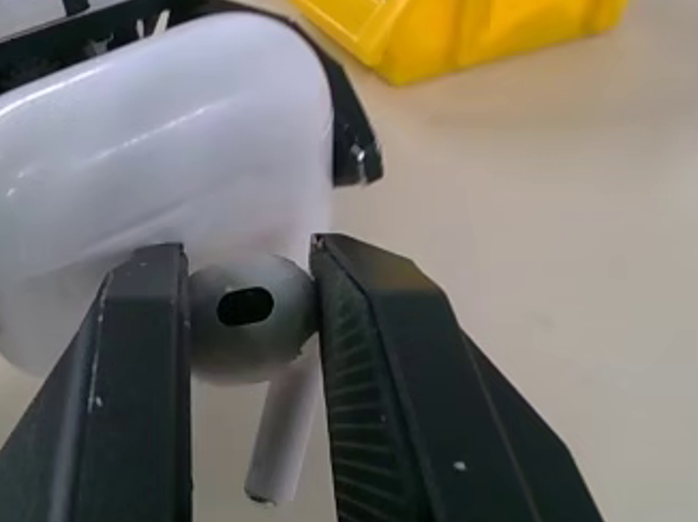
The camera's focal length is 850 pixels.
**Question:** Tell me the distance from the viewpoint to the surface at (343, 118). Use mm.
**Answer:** 128 millimetres.

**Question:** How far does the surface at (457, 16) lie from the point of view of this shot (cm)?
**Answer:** Approximately 39.6 centimetres.

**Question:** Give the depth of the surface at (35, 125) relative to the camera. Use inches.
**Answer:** Close to 3.8 inches.

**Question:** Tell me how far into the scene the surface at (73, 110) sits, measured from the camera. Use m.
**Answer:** It's roughly 0.099 metres from the lens.

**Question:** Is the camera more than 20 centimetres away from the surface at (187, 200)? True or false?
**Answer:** False.

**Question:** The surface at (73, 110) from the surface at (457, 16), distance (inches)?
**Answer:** Close to 12.7 inches.

